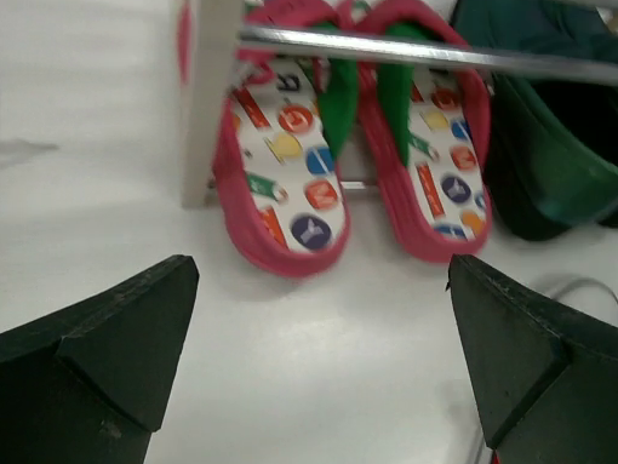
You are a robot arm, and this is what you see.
Q: Moving forward 10 inches along where it's aimed, does the hand stay short of the flip-flops seen at (292, 162)?
A: no
Q: left or right to line up w/ the flip-flops seen at (292, 162)?
A: left
